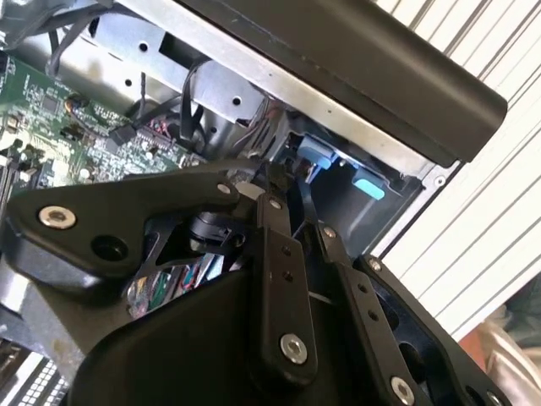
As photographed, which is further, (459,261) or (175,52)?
(459,261)

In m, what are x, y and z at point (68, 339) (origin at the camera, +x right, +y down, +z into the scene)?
(-0.036, 0.025, 0.060)

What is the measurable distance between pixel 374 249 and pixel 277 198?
2.89 inches

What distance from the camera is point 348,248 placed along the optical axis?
201 mm

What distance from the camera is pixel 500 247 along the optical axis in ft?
1.20

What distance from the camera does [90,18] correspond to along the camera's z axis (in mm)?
172

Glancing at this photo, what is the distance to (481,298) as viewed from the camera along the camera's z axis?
0.40 metres

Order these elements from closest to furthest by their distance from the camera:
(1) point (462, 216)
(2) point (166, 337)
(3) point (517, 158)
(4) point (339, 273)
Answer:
(2) point (166, 337)
(4) point (339, 273)
(3) point (517, 158)
(1) point (462, 216)

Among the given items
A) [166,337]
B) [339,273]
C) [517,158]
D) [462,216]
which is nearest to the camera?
[166,337]

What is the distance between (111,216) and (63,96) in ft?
0.86

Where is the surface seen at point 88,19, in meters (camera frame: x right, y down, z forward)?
(-0.094, -0.095, 0.171)

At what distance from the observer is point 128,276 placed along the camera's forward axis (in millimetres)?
66

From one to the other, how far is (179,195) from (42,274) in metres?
0.04

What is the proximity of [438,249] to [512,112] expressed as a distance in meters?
0.15

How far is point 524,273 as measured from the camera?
38.3 cm

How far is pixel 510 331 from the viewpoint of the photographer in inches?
27.43

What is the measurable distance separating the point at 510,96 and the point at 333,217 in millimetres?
211

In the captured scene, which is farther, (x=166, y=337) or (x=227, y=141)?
(x=227, y=141)

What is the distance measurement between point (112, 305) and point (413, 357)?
8.0cm

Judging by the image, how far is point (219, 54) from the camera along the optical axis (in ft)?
0.42

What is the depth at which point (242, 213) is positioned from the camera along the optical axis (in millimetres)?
111

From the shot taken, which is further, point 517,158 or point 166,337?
point 517,158

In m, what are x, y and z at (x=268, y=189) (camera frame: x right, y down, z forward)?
(0.000, -0.005, 0.131)
